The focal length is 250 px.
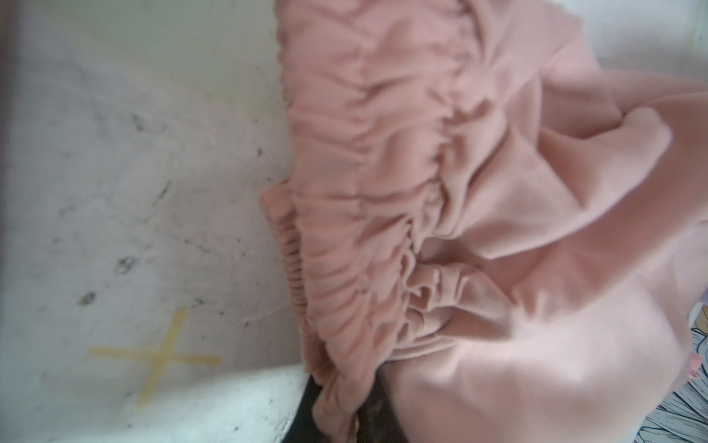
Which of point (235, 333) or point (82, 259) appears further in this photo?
point (235, 333)

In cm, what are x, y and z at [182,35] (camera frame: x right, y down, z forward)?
(-3.9, -4.0, 6.0)

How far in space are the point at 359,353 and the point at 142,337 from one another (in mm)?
63

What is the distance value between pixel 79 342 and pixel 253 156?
0.065 m

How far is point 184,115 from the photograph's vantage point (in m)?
0.064

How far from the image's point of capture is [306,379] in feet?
0.330

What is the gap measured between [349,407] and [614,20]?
0.601 ft

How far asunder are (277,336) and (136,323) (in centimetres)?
4.2

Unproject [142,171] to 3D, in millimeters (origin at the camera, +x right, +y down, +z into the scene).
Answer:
(-51, -10, 63)

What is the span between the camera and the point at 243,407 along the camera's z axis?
91 millimetres

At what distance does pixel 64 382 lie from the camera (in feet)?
0.217

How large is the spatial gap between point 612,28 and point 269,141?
0.525 feet

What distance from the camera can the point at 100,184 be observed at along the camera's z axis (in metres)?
0.060

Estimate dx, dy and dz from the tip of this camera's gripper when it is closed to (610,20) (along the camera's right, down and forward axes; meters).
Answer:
(0.119, -0.131, 0.016)

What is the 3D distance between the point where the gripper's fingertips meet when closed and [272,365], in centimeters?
2.6

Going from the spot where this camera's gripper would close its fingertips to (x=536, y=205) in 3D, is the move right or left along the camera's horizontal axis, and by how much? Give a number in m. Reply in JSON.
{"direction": "right", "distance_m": 0.052}

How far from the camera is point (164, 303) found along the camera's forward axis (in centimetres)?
7.2

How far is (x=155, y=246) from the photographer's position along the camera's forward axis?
0.068 m

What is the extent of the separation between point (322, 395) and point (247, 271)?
0.132 feet

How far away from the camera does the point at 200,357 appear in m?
0.080

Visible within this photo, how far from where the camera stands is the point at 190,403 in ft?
0.270

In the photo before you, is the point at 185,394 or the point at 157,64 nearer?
the point at 157,64

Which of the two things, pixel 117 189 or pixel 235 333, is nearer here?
pixel 117 189

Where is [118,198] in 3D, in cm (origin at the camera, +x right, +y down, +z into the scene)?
(-5.7, -0.3, 6.2)
